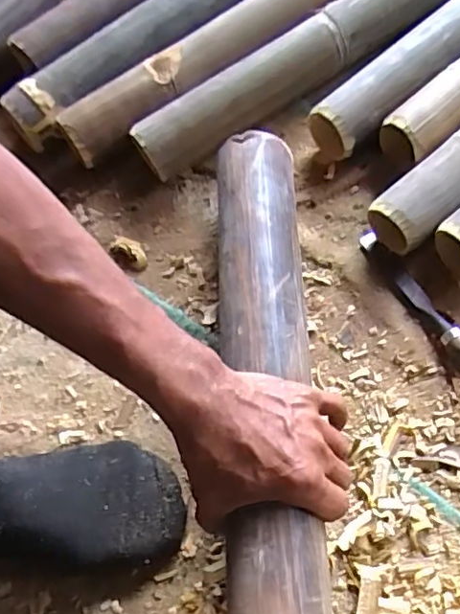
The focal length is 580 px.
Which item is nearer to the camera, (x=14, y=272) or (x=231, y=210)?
(x=14, y=272)

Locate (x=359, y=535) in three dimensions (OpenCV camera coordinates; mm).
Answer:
(110, 195, 453)

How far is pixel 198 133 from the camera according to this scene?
627 millimetres

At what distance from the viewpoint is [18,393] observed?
586 millimetres

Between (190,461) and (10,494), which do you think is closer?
(190,461)

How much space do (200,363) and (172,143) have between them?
29.9 cm

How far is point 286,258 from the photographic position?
517 mm

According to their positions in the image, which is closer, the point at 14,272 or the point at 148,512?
the point at 14,272

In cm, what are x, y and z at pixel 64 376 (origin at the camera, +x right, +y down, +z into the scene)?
(-15.3, 7.4, 58.7)

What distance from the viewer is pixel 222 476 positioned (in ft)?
1.244

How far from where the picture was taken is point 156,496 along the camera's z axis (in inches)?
19.49

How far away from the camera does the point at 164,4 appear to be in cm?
69.6

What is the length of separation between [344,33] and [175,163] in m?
0.230

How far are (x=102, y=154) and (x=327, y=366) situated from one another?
1.069ft

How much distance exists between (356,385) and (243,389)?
0.177 metres

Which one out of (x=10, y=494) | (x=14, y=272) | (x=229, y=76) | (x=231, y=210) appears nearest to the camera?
(x=14, y=272)

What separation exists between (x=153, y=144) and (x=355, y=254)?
0.727 feet

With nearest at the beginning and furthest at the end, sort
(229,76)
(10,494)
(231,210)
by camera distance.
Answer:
1. (10,494)
2. (231,210)
3. (229,76)

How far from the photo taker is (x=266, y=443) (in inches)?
14.85

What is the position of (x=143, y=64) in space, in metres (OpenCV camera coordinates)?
(-0.077, -0.234, 0.662)

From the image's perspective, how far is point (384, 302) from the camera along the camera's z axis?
560mm

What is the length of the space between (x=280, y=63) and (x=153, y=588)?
1.746 ft

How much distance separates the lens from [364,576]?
43.8 centimetres
